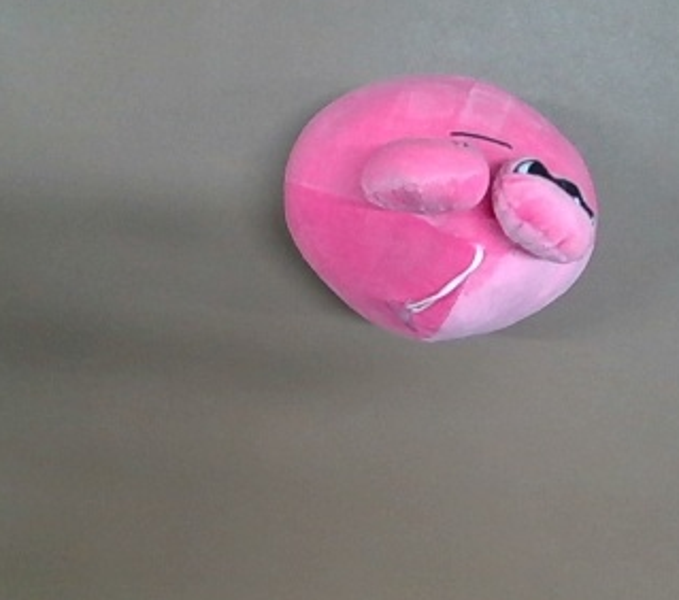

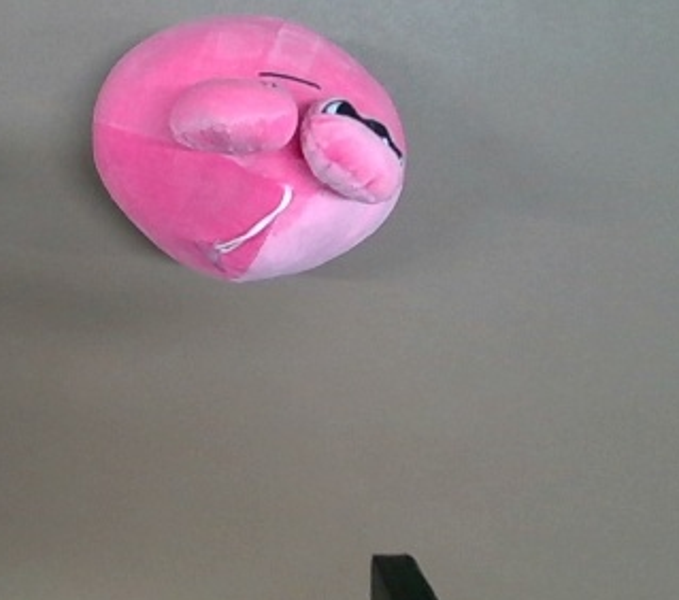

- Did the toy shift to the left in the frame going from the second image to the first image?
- No
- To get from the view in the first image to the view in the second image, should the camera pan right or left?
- Right
